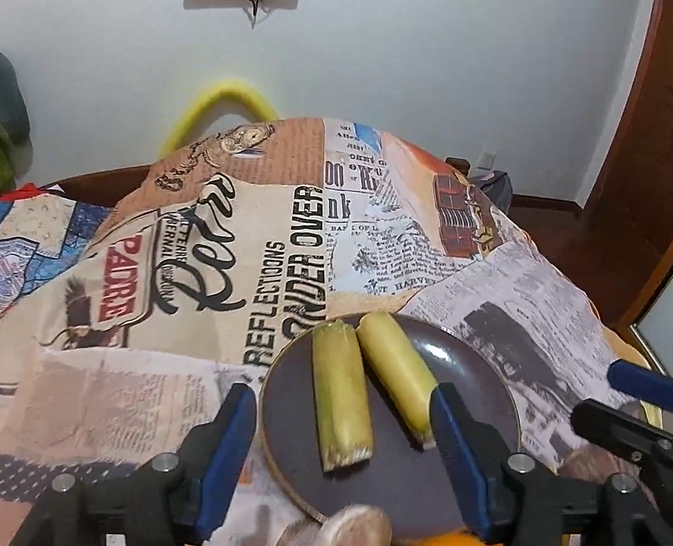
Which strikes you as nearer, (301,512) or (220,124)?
(301,512)

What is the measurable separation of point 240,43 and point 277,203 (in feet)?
3.410

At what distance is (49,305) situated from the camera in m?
0.286

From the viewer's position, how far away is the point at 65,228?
0.681 meters

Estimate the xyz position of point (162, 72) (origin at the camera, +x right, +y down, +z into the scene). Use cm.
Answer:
(-65.9, -77.1, 113.9)

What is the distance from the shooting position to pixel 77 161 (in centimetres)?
123.4

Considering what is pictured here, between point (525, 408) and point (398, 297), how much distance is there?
0.169m

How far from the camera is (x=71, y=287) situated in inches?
11.91

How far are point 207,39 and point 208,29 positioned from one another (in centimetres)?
4.4

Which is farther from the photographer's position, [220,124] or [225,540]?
[220,124]

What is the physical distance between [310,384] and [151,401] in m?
0.121

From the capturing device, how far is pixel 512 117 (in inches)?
63.33

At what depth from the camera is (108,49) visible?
0.999 m

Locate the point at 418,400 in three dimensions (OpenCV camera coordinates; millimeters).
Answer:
(57, 88, 241)

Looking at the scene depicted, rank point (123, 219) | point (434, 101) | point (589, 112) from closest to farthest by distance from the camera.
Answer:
point (123, 219), point (434, 101), point (589, 112)

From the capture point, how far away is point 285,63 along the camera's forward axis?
125.4 cm

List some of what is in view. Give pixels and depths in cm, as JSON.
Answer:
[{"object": "dark round plate", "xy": [296, 402], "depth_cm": 25.0}, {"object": "printed newspaper-pattern cloth", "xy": [200, 282], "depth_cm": 35.7}]

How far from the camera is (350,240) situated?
1.538 ft
